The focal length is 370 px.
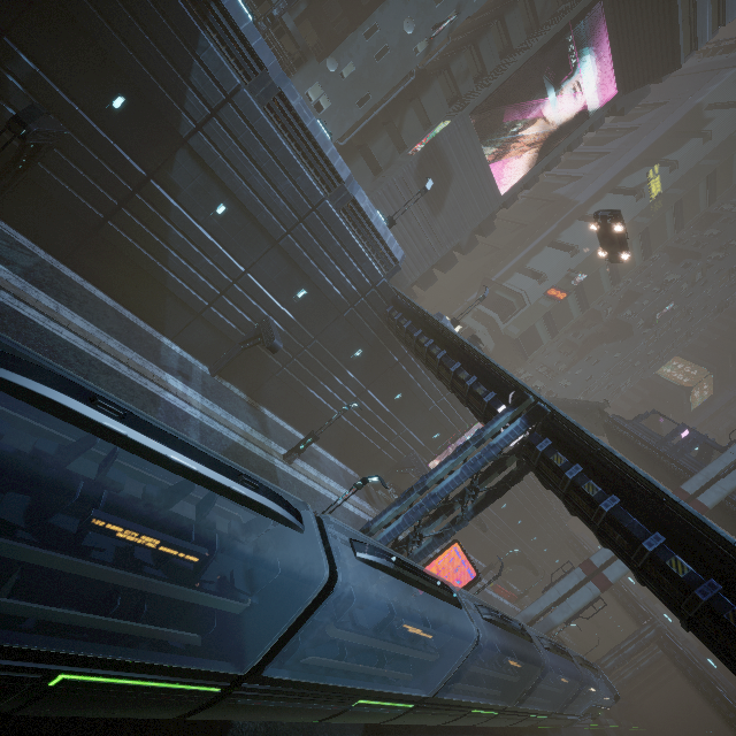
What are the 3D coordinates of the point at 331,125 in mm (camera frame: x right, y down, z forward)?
(-2913, -19467, 29594)

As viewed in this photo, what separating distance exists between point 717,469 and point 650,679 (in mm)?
58940

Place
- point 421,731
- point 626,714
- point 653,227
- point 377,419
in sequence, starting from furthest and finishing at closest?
point 626,714
point 653,227
point 377,419
point 421,731

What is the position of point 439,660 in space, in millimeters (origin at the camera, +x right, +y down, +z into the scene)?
(2533, 10314, 12969)

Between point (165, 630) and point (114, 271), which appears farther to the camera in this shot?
point (114, 271)

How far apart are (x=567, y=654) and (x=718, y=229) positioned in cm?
7603

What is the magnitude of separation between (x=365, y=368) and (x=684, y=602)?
2042 cm

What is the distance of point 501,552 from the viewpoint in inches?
1935

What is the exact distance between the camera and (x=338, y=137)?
3016 centimetres

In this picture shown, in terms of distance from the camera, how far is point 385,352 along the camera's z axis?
26.6 metres

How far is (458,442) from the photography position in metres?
34.7

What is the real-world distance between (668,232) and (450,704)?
67.5 meters

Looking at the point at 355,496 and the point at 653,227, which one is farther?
the point at 653,227

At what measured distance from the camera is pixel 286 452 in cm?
2220

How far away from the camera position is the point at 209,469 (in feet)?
21.1

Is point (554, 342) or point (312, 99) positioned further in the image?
point (554, 342)

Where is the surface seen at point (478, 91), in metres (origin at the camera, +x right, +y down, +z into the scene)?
(9.57, -23.86, 31.75)

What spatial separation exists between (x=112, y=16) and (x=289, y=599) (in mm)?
21424

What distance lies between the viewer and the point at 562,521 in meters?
51.1

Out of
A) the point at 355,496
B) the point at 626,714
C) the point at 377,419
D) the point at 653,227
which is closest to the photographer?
the point at 355,496

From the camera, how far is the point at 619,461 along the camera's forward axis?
11539 millimetres

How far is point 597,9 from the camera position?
46156mm

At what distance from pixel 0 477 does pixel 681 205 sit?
243 feet
